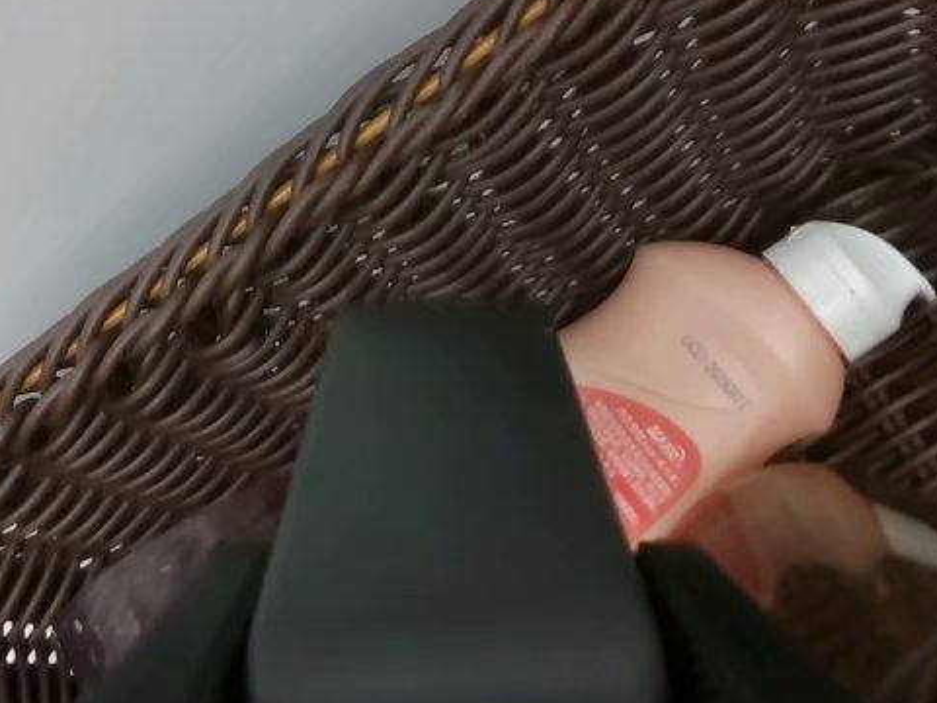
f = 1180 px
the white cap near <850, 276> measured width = 2.6 cm
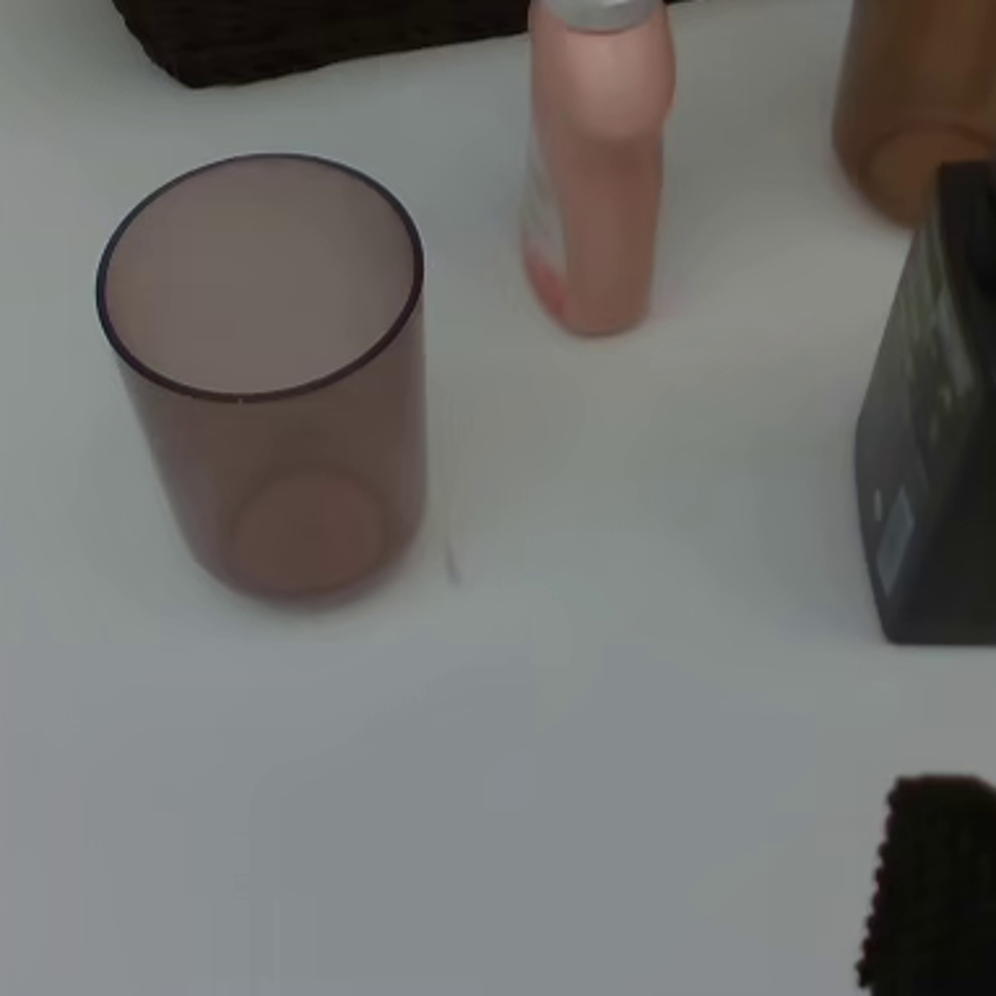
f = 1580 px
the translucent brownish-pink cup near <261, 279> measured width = 6.7 cm
